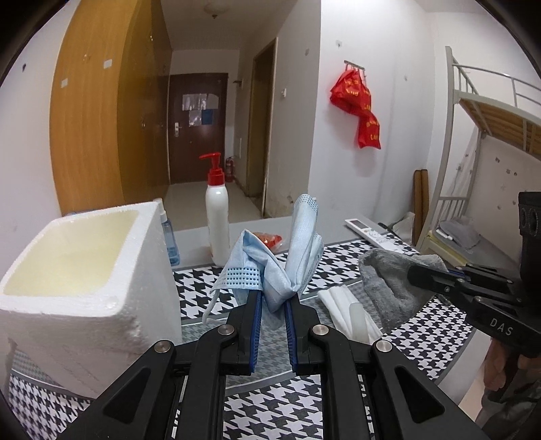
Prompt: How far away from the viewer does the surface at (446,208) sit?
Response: 1.26 m.

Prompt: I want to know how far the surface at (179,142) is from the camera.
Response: 3.12 m.

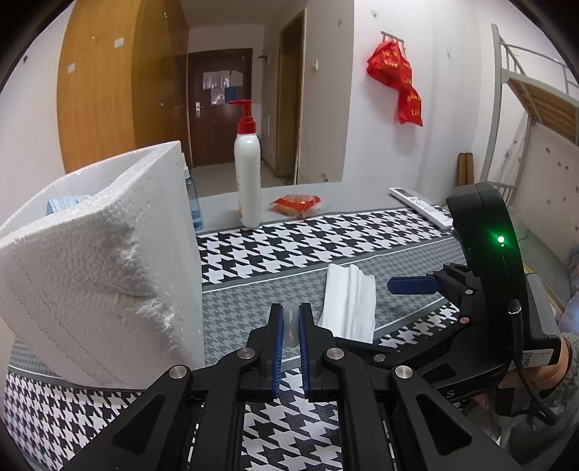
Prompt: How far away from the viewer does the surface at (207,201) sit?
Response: 0.43 m.

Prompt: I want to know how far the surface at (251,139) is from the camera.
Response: 0.28 m.

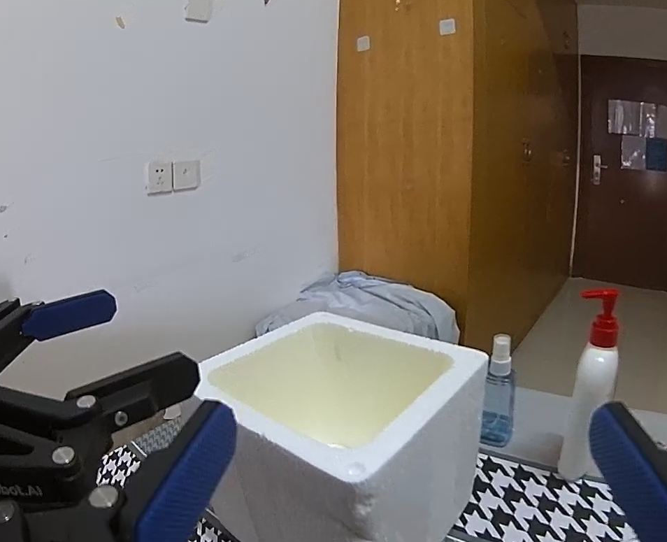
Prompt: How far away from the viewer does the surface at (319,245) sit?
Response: 1.73 m.

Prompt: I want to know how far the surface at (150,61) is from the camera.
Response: 1.04 m.

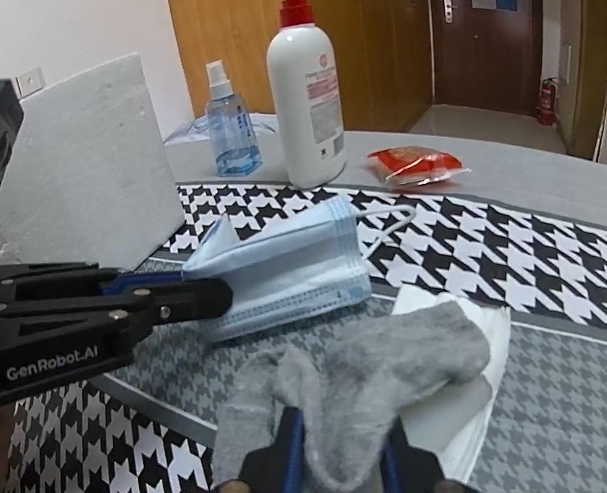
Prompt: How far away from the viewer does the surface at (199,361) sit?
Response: 0.19 m.

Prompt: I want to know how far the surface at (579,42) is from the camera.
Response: 1.73 m.

